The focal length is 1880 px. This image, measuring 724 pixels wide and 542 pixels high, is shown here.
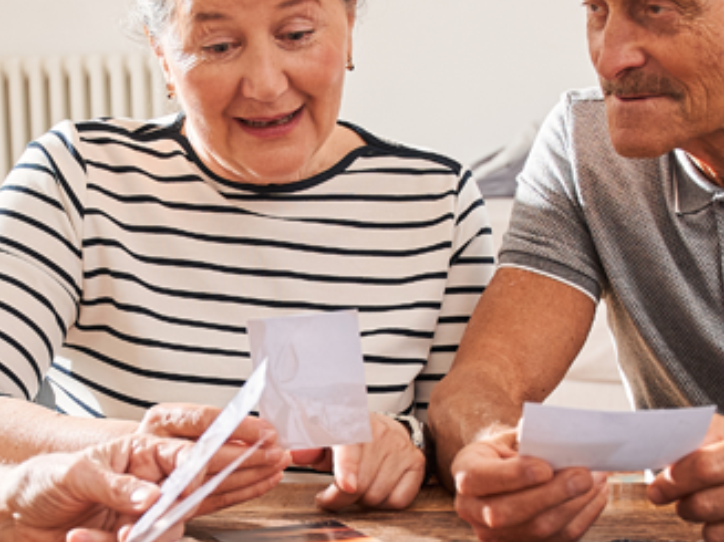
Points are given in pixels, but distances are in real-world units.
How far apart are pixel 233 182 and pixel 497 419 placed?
0.40 m

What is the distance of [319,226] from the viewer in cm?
175

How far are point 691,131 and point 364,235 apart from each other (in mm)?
360

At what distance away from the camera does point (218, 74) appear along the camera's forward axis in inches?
64.9

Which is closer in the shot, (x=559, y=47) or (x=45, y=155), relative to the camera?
(x=45, y=155)

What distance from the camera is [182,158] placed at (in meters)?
1.76

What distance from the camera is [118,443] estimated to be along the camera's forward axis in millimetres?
1329

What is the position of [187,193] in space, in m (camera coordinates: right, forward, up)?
(-0.15, 1.75, 0.07)

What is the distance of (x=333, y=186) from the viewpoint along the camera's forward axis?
1.75 meters

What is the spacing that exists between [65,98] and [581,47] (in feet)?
4.64

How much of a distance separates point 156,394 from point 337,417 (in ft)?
2.10

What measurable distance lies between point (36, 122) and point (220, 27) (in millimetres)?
3858

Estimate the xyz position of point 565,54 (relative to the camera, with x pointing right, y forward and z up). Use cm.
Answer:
(56, 505, 58)

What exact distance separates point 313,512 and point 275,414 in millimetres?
185

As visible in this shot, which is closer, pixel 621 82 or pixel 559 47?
pixel 621 82

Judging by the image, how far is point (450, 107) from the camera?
5.18 metres

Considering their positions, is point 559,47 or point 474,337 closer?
point 474,337

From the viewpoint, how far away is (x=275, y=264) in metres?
1.74

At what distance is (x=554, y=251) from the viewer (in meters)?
1.65

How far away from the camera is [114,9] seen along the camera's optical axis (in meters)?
5.38

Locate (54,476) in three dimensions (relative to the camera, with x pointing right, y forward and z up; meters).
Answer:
(-0.19, 1.27, -0.13)
